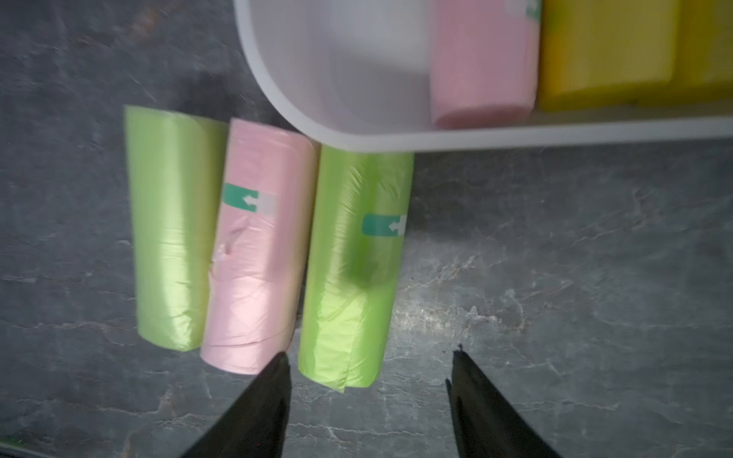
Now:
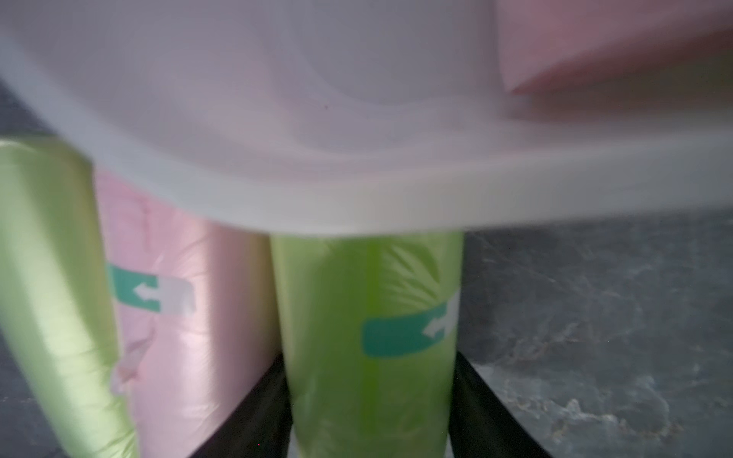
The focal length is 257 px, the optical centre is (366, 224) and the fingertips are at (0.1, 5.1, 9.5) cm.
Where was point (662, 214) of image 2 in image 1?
[511, 196]
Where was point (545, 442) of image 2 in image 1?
[458, 337]
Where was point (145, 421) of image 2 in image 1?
[225, 283]
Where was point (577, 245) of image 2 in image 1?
[473, 210]
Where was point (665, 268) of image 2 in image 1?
[515, 224]
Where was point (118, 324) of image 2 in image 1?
[220, 222]
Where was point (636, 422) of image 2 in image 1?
[507, 320]
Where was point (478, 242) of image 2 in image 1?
[422, 206]
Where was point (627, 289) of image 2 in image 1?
[498, 236]
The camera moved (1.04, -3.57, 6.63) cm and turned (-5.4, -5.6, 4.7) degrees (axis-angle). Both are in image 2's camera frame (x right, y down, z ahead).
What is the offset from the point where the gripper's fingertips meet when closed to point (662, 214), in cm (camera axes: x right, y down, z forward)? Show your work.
Match in image 1: (511, 196)
Lens distortion: small
Without the rotation = (511, 196) rotated by (5.4, 5.6, -4.7) degrees = (545, 155)
Shift in x = 545 − 662 = -117 px
Pixels from centre = 545 − 366 = 179 px
Depth = (focal length × move right − pixels from centre × move ahead) ÷ shift = (257 × 1.04 − 179 × 6.63) ÷ (-117) = (267.28 − 1186.77) ÷ (-117) = -919.49 ÷ (-117) = 7.9 cm
Right of the camera = (x − centre x) × depth ÷ focal length = (662 − 366) × 7.9 ÷ 257 = 9.1 cm
Down from the camera = (y − centre y) × depth ÷ focal length = (214 − 224) × 7.9 ÷ 257 = -0.3 cm
Offset = (right, down, depth) − fingertips = (9.1, -0.3, 7.9) − (0.1, 5.1, 9.5) = (9.0, -5.4, -1.6) cm
Is that point where the fingertips would close? no
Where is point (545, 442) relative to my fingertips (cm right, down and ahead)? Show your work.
Match in image 1: (458, 337)
Lens distortion: small
Without the rotation = (458, 337) rotated by (5.4, 5.6, -4.7) degrees = (492, 304)
Shift in y = 304 − 442 = -138 px
Pixels from centre = 304 − 224 = 80 px
Depth = (focal length × move down − pixels from centre × move ahead) ÷ shift = (257 × (-3.57) − 80 × 6.63) ÷ (-138) = (-917.49 − 530.4) ÷ (-138) = -1447.89 ÷ (-138) = 10.5 cm
Right of the camera ≈ 7.3 cm
Down from the camera ≈ 8.3 cm
Offset = (right, down, depth) − fingertips = (7.3, 8.3, 10.5) − (0.1, 5.1, 9.5) = (7.2, 3.2, 1.0) cm
Is that point where the fingertips would close? no
